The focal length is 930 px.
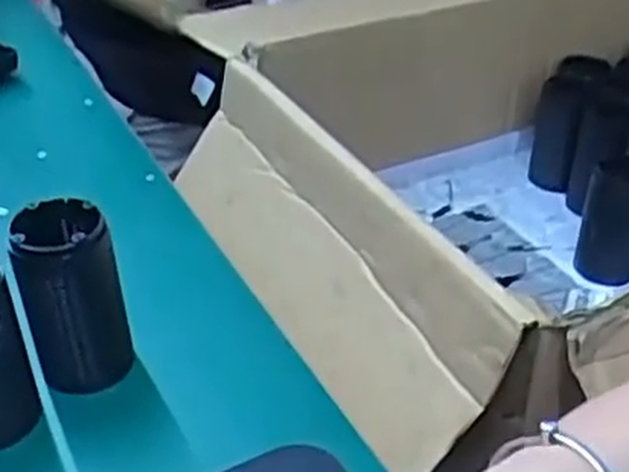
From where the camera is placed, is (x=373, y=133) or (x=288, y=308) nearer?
(x=288, y=308)

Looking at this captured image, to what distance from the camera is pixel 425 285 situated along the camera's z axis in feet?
1.766

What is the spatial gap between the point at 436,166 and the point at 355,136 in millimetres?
194

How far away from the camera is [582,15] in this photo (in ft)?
3.302

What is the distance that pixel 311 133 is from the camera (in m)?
0.646

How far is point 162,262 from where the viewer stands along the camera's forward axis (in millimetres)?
644

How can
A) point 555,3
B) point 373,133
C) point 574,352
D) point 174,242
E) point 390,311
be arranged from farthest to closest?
point 373,133 > point 555,3 > point 174,242 > point 390,311 > point 574,352

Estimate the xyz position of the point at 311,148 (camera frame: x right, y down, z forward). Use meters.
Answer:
(-0.002, -0.060, 0.642)

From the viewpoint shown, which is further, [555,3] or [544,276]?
[555,3]

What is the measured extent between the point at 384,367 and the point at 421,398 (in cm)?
3.2

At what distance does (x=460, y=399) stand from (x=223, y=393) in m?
0.139

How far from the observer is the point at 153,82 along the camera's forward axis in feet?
3.894

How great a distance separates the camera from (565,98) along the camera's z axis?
883mm

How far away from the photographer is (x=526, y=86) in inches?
43.25

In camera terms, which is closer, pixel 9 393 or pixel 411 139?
pixel 9 393

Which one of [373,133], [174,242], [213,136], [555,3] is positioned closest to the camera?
[174,242]

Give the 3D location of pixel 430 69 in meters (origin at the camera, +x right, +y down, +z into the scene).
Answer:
(0.122, -0.175, 0.977)

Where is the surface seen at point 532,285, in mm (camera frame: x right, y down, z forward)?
(188, 43, 795)

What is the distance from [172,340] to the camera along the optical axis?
0.587 m

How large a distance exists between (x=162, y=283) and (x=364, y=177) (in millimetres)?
154

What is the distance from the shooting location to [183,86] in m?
1.188

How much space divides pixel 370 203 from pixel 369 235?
0.020 meters

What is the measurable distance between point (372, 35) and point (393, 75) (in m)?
0.115
